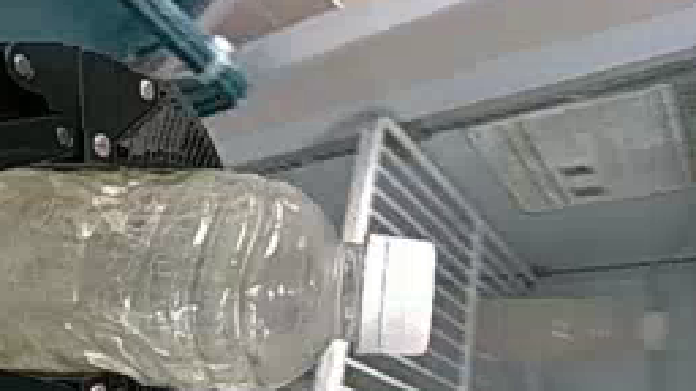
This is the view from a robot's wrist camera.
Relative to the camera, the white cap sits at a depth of 14.9 cm.
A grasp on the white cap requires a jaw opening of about 1.9 cm.
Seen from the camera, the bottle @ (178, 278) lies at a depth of 13.0 cm.
